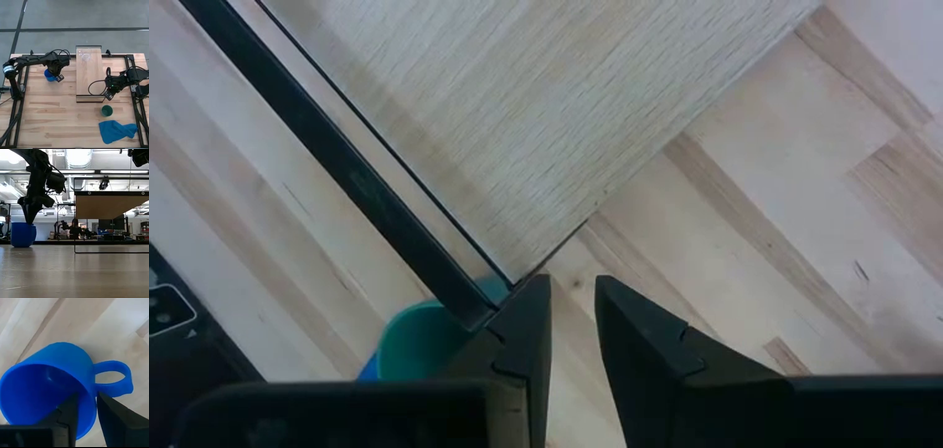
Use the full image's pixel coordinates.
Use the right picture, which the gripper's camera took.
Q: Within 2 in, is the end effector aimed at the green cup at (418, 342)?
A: No.
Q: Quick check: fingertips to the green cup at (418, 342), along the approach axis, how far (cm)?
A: 9.2 cm.
